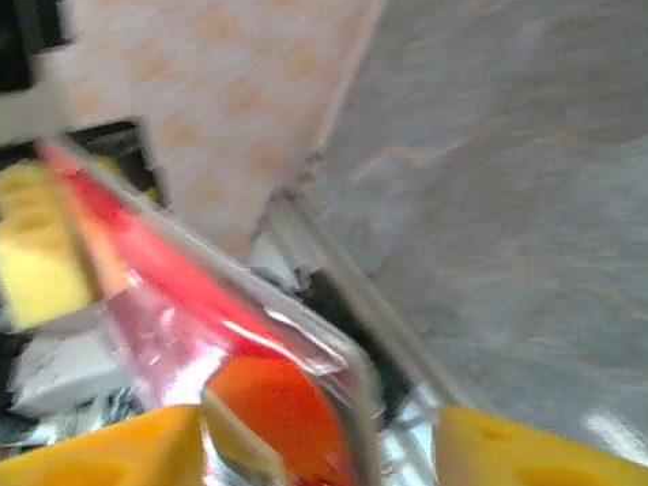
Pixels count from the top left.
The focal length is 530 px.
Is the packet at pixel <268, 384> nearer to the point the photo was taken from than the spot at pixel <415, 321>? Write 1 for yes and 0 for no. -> 1
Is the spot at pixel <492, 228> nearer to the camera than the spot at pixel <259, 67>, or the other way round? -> the spot at pixel <492, 228>
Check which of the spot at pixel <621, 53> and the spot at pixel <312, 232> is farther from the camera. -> the spot at pixel <312, 232>
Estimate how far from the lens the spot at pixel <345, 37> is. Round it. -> 0.72 m
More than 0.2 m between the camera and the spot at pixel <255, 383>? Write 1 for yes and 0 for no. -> 0
